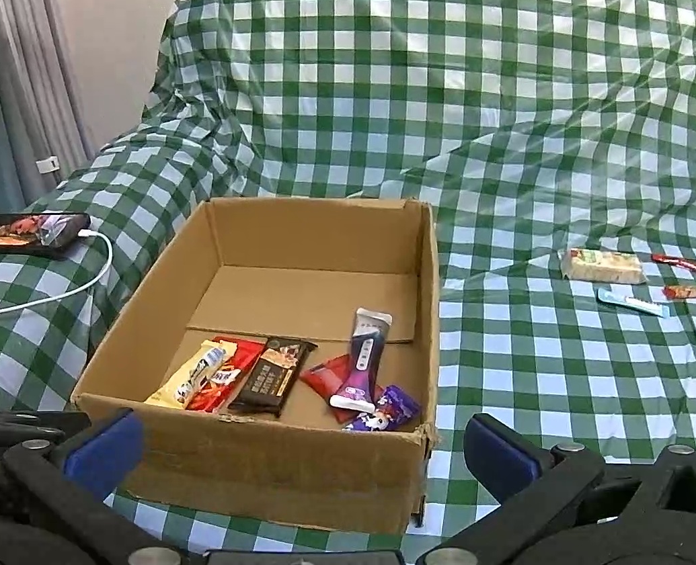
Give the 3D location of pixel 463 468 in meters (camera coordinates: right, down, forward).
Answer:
(0.107, 0.168, 0.428)

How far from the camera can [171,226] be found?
660 mm

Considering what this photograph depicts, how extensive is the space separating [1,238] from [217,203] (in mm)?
275

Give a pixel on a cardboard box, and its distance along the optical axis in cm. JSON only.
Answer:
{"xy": [282, 465], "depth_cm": 34.8}

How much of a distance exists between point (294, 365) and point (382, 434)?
0.628ft

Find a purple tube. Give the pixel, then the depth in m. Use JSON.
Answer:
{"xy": [363, 361], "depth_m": 0.479}

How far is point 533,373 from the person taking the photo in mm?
518

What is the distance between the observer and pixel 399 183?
2.481 feet

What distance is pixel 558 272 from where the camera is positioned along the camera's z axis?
0.657m

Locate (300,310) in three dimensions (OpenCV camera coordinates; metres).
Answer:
(-0.056, 0.033, 0.588)

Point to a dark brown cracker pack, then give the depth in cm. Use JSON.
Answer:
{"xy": [274, 376], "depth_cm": 47.8}

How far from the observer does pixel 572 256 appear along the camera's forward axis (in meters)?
0.648

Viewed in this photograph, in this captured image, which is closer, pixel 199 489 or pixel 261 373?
pixel 199 489

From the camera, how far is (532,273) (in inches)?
25.94

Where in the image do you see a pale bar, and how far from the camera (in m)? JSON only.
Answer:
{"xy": [602, 265], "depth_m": 0.627}

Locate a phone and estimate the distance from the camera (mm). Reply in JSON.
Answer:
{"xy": [30, 234], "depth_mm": 491}

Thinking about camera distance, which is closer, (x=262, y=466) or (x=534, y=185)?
(x=262, y=466)

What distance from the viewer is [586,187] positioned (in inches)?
28.38

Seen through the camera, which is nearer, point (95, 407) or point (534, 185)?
point (95, 407)

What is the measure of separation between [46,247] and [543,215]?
67.3cm

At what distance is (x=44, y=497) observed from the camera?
0.211 feet

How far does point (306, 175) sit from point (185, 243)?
33.6cm
